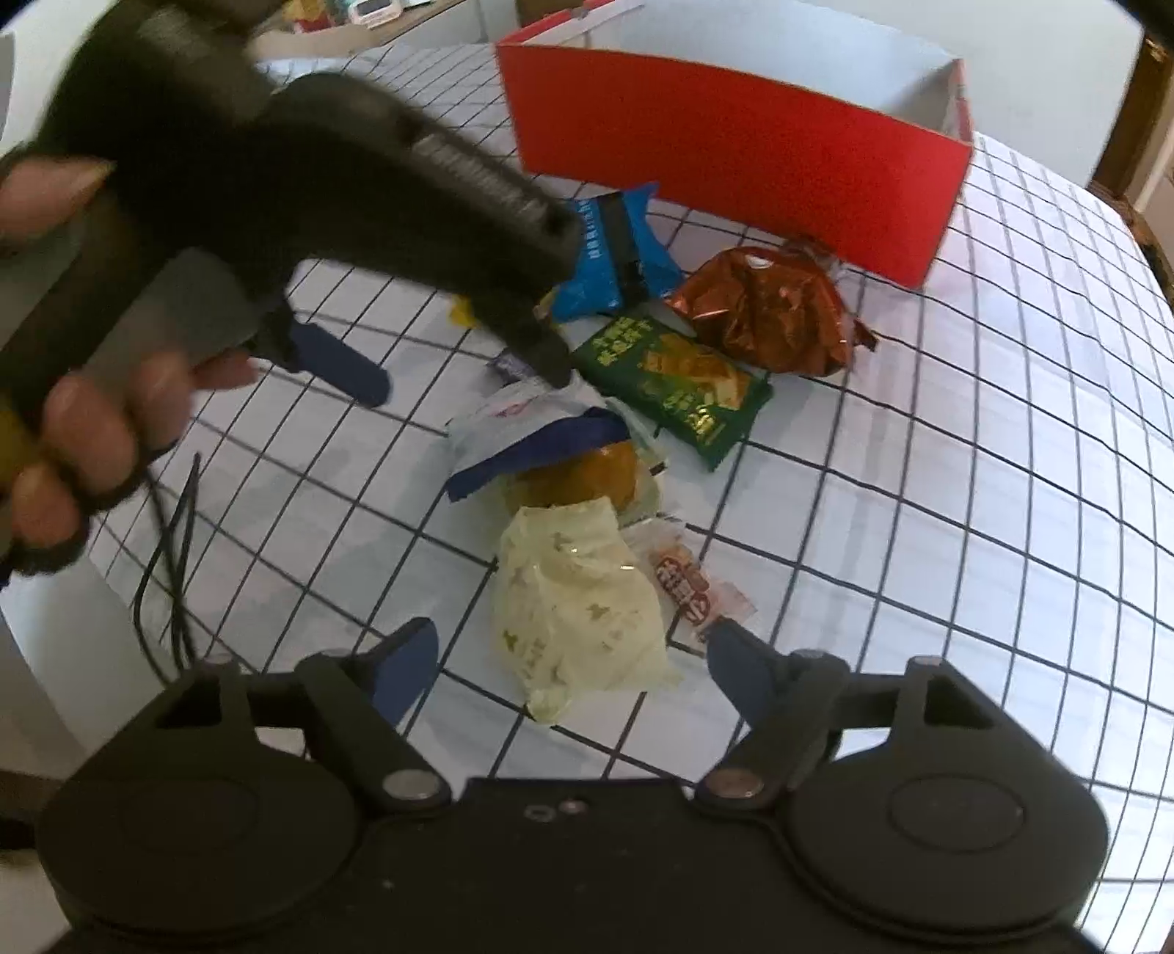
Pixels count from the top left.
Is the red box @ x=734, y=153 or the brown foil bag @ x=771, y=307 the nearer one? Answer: The brown foil bag
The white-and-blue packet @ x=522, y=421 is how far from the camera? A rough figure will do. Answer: 19 centimeters
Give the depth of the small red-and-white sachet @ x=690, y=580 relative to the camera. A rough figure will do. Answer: 19 centimeters
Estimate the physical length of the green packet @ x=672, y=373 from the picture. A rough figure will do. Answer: 8 centimeters
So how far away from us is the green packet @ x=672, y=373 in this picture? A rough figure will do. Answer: 23 centimeters
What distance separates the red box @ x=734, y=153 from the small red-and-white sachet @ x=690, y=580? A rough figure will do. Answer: 23 centimeters
